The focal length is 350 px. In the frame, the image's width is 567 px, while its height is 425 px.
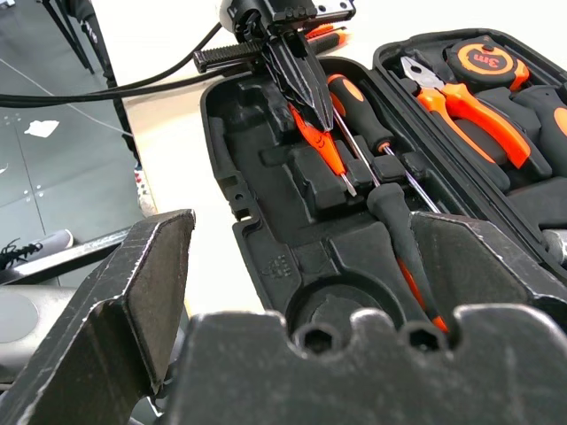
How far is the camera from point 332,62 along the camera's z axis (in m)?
0.29

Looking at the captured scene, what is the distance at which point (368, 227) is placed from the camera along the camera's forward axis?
203mm

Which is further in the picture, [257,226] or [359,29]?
[359,29]

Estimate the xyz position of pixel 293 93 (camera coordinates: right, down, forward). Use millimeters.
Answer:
(9, -82, 249)

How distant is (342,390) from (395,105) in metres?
0.25

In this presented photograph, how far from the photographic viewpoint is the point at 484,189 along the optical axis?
21.2cm

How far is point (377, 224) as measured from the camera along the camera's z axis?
203mm

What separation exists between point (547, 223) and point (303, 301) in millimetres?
151

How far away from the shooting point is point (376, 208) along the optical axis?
21.5 cm

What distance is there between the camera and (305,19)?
245mm

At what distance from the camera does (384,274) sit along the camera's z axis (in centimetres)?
18.5

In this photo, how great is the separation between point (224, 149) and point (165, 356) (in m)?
0.18

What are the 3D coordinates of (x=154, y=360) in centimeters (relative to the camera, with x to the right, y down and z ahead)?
(-2.4, 2.9, 6.6)

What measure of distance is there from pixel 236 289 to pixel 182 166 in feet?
0.35

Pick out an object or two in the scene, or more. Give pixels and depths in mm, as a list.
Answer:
- tape measure (483, 60): 292 mm

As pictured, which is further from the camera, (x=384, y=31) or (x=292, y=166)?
(x=384, y=31)

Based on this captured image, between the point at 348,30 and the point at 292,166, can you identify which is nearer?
the point at 292,166

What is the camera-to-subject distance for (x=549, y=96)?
0.26m
